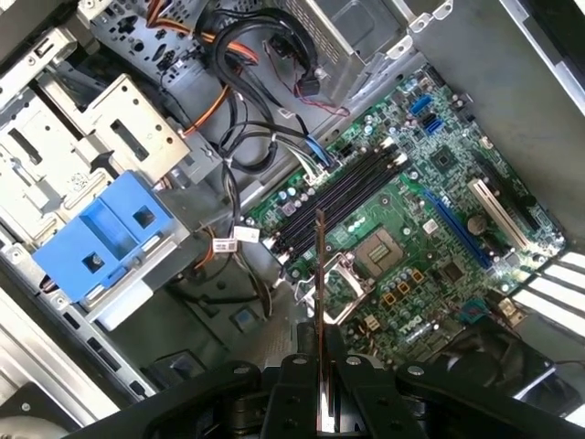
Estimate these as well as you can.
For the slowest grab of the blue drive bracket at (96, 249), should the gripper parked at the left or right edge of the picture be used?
right
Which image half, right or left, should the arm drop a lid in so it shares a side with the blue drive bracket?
left
